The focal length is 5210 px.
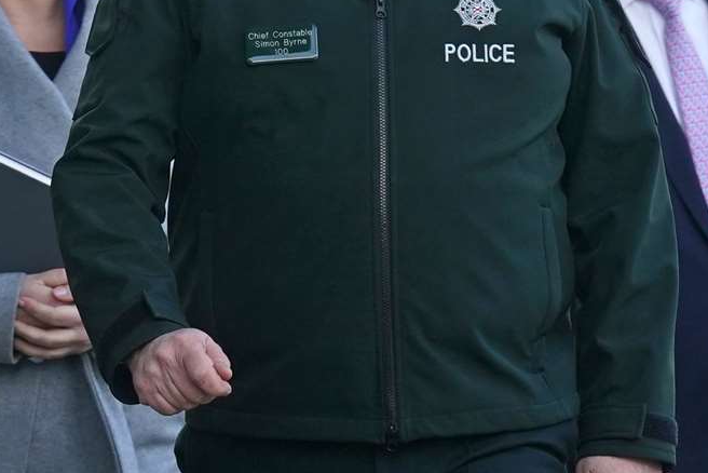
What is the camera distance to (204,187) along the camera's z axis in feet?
23.6

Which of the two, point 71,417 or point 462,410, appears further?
point 71,417

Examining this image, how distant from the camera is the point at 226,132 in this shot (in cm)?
710

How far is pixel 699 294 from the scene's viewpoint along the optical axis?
859cm

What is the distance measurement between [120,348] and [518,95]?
657 millimetres

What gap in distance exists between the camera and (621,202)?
23.7 ft

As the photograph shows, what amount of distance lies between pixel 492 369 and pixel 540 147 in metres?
0.37

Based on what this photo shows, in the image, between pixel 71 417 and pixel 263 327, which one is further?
pixel 71 417

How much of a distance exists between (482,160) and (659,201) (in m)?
0.46

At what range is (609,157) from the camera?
727 cm

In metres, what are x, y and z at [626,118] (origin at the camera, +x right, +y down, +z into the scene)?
(0.38, -0.17, 7.28)

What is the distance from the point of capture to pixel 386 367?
22.4ft

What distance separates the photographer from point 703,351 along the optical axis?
854 centimetres

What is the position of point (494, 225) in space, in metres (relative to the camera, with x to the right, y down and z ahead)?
(0.19, -0.02, 6.94)

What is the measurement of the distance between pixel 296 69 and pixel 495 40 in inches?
11.1

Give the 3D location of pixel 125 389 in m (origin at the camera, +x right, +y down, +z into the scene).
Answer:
(-0.31, 0.21, 7.06)

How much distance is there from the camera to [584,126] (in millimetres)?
7266

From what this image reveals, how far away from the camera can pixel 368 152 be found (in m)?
6.90

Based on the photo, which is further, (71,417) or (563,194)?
(71,417)

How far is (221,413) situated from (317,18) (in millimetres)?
558

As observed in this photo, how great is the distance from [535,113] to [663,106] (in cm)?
159
